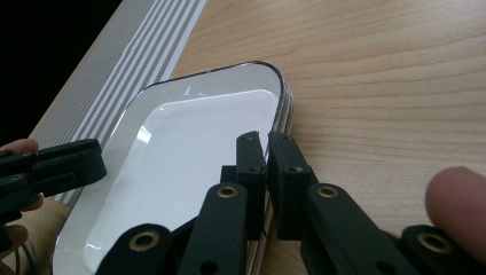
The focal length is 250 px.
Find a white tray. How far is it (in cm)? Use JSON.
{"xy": [171, 146], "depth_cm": 19.3}
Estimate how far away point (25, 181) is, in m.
0.154
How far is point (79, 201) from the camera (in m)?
0.187
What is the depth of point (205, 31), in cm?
27.2
